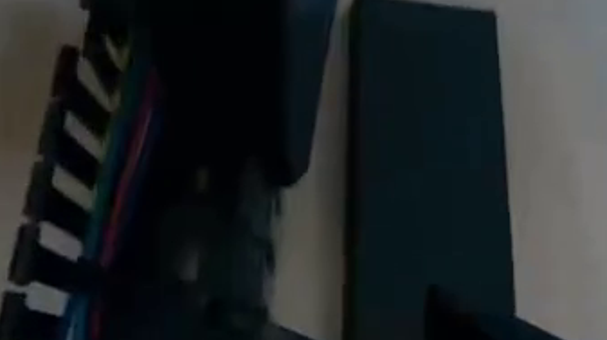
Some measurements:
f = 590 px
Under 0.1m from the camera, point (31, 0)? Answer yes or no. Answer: No.
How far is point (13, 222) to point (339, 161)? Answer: 105mm or so.
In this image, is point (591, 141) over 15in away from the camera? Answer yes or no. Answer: No.
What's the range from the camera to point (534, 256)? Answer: Looks like 201mm.
